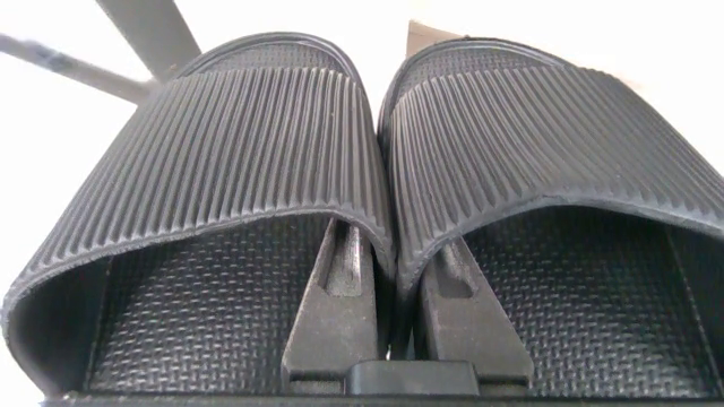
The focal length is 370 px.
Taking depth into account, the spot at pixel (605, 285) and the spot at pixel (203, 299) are 11.2 centimetres apart.
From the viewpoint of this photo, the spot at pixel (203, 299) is 10.1 centimetres away.
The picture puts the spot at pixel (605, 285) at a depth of 10.3 centimetres.
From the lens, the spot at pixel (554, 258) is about 10.8 centimetres away.
